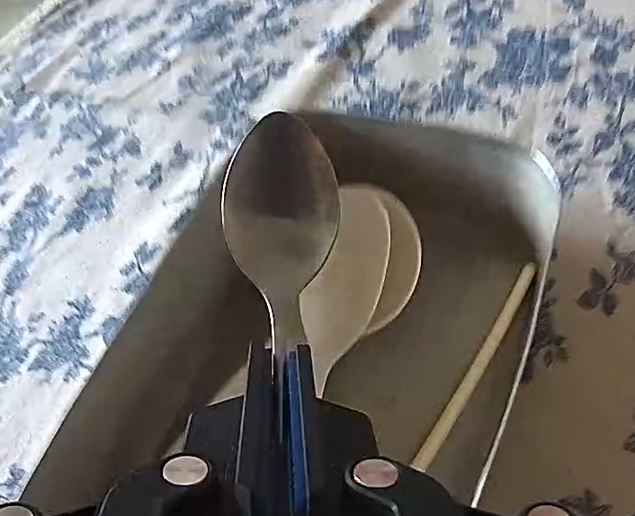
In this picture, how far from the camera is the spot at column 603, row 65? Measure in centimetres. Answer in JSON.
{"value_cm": 27.8}
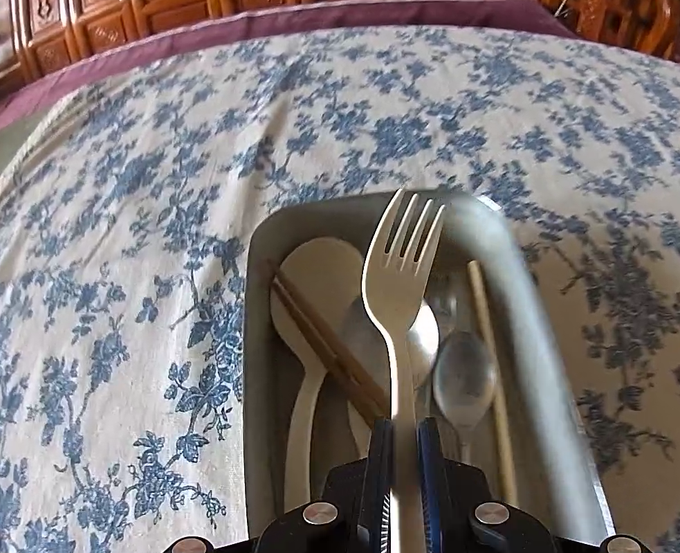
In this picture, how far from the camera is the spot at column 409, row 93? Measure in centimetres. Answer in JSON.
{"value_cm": 37.7}
